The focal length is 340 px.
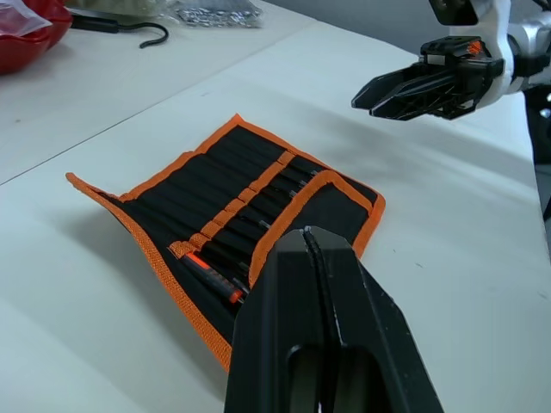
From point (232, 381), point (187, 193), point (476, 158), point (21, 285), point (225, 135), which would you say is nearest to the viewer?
point (232, 381)

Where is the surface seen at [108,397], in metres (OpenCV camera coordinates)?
(-0.079, 0.091, 0.158)

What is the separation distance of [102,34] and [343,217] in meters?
0.42

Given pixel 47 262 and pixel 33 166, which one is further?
pixel 33 166

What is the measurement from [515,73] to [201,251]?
29.3 cm

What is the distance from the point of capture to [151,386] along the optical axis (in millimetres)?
165

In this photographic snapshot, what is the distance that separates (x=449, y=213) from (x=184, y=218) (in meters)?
0.24

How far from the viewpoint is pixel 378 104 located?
276 millimetres

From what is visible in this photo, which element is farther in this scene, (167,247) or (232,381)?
(167,247)

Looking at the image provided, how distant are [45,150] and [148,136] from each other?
0.08 meters

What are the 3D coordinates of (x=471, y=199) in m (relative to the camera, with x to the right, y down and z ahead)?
(0.195, -0.005, 0.335)

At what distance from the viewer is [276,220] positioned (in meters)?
0.24

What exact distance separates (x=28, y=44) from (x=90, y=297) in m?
0.26

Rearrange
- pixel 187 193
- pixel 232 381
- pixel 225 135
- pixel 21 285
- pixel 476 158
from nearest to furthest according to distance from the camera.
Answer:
pixel 232 381, pixel 21 285, pixel 187 193, pixel 225 135, pixel 476 158

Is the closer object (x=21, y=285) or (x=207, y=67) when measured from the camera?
(x=21, y=285)

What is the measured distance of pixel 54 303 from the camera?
185 mm

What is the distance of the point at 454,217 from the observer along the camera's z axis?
0.31 metres

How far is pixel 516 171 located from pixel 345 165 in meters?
0.22

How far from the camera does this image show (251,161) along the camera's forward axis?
0.29 m

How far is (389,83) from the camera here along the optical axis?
0.29m

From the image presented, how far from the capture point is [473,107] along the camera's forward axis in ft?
0.95

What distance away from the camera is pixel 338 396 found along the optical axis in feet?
0.20

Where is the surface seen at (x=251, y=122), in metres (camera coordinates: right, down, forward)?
(-0.025, -0.085, 0.353)
